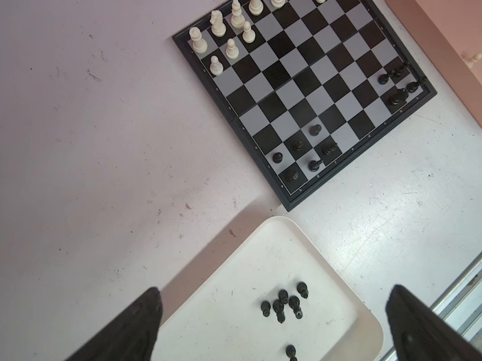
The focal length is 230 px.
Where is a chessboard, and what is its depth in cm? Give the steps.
Position in the image: (299, 80)
Edges: (230, 123), (385, 18)
Size in the image = √((385 − 230)² + (123 − 18)²) = 187 px
True size ≈ 24.6 cm
Depth = focal length × true size ÷ size in the image = 230 × 24.6 ÷ 187 = 30.3 cm
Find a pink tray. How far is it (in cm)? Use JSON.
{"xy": [464, 13], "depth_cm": 33.8}
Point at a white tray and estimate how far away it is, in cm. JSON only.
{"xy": [217, 339], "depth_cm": 27.4}
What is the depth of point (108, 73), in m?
0.30
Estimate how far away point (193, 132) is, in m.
0.30
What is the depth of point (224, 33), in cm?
29.0
